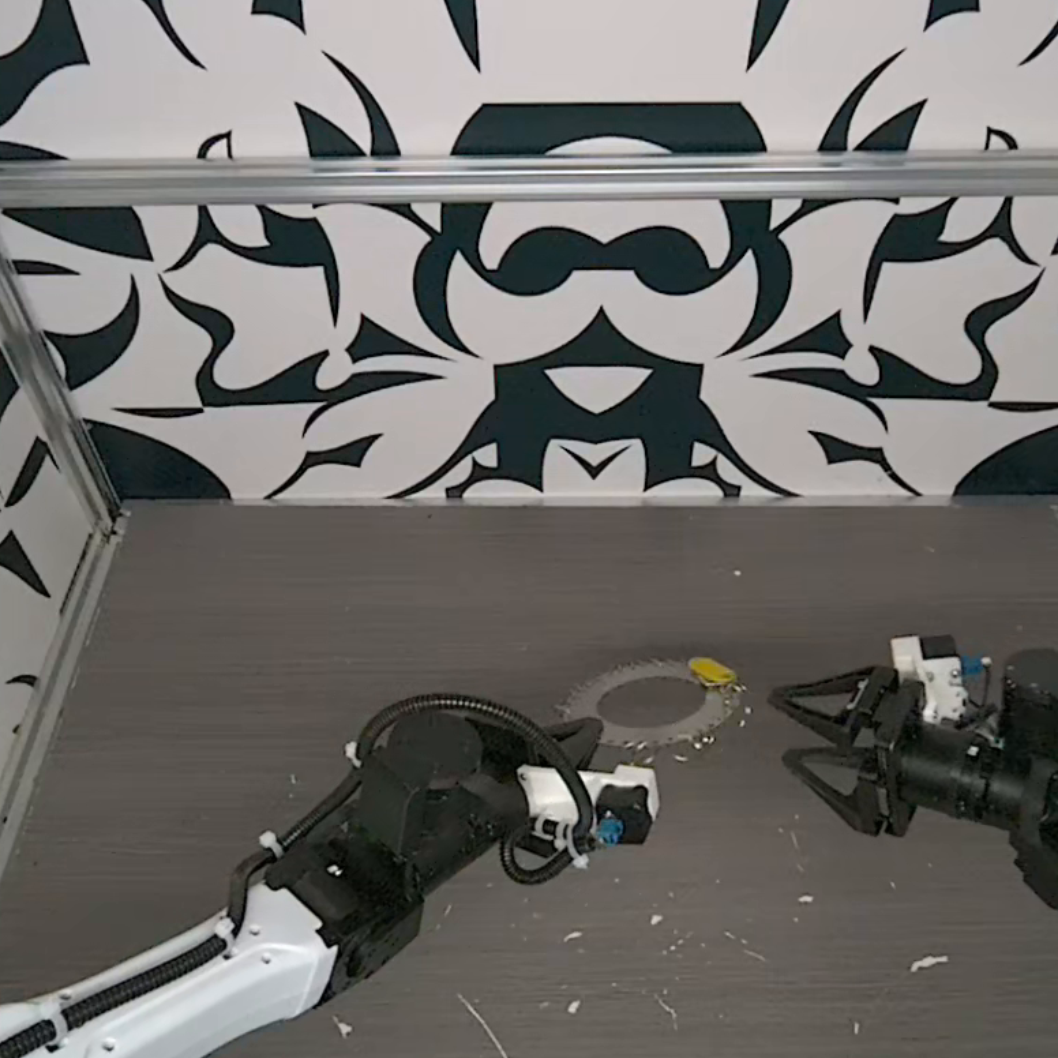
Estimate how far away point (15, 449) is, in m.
1.095
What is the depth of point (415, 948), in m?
0.897
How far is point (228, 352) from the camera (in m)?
1.111
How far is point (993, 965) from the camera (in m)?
0.882
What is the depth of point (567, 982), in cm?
87.8
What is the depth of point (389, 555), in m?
1.242
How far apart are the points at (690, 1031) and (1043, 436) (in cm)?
79.5
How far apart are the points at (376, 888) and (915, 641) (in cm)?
43.3
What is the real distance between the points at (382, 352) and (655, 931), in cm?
65.2
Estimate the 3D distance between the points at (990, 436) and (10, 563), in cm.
109.4
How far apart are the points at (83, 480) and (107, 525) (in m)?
0.069
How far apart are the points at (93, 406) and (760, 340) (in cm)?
73.9
